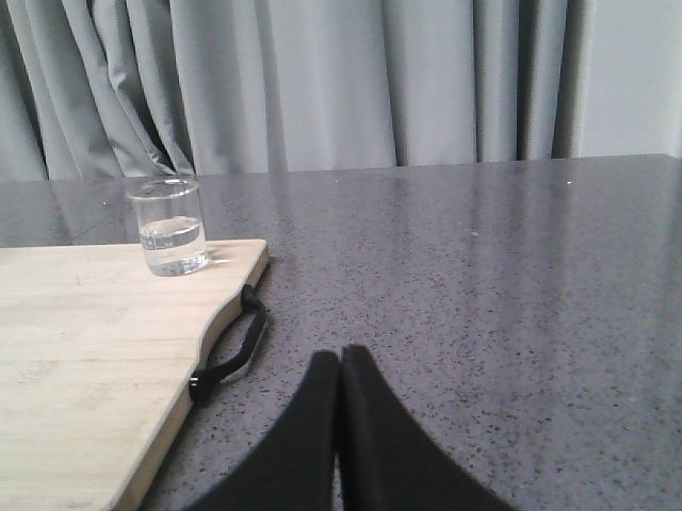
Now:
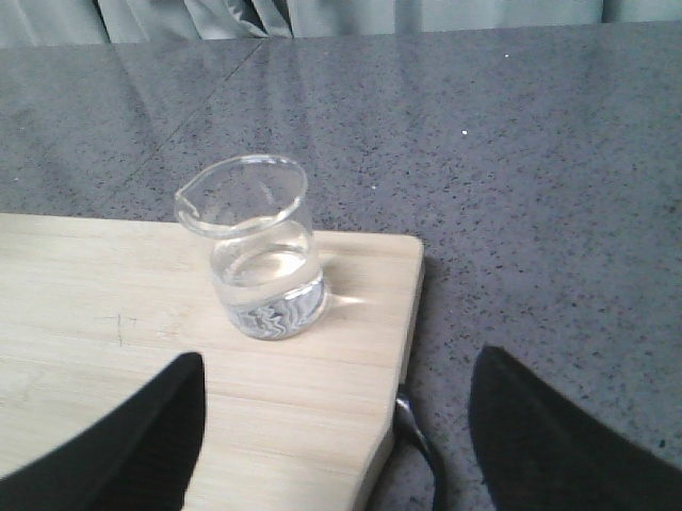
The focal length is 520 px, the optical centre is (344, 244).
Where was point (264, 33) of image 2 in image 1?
[174, 172]
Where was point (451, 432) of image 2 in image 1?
[273, 308]
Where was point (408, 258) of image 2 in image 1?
[257, 245]
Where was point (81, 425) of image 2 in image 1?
[58, 310]
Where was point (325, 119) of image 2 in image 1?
[215, 210]
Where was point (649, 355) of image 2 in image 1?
[377, 277]
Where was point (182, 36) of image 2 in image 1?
[110, 175]
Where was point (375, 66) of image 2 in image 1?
[252, 187]
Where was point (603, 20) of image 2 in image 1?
[399, 165]
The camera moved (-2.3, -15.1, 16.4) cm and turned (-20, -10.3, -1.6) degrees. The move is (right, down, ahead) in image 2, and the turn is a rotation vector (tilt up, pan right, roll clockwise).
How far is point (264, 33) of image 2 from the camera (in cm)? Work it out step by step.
Same point in image 1: (174, 172)
Lens distortion: small
With the camera's turn undone = (174, 172) rotated by (20, 10.3, 1.6) degrees = (265, -28)
Parallax in y = -28 − 33 = -61 px
Pixels from centre = -28 − 244 = -272 px
Depth = (focal length × move down − pixels from centre × move ahead) ÷ parallax = (520 × (-15.1) − (-272) × 16.4) ÷ (-61) = (-7852 − (-4460.8)) ÷ (-61) = -3391.2 ÷ (-61) = 55.6 cm
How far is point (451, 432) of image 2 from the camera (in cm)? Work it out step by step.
Same point in image 1: (273, 308)
Lens distortion: small
With the camera's turn undone = (273, 308) rotated by (20, 10.3, 1.6) degrees = (368, 123)
Parallax in y = 123 − 432 = -309 px
Pixels from centre = 123 − 244 = -121 px
Depth = (focal length × move down − pixels from centre × move ahead) ÷ parallax = (520 × (-15.1) − (-121) × 16.4) ÷ (-309) = (-7852 − (-1984.4)) ÷ (-309) = -5867.6 ÷ (-309) = 19.0 cm
